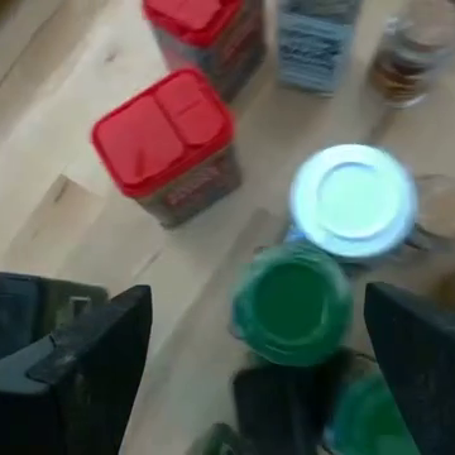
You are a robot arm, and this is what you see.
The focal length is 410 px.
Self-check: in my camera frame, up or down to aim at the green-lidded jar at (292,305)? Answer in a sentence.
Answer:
For the fingers to point right at the green-lidded jar at (292,305), the wrist-cam view says move down.
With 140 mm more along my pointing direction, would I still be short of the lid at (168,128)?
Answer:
No
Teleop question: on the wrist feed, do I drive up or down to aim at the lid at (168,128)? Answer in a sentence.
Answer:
The gripper, to aim squarely at the lid at (168,128), must move in the image up.
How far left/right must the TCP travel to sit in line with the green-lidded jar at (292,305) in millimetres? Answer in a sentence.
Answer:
To line the gripper up with the green-lidded jar at (292,305), it needs to move 19 mm right.
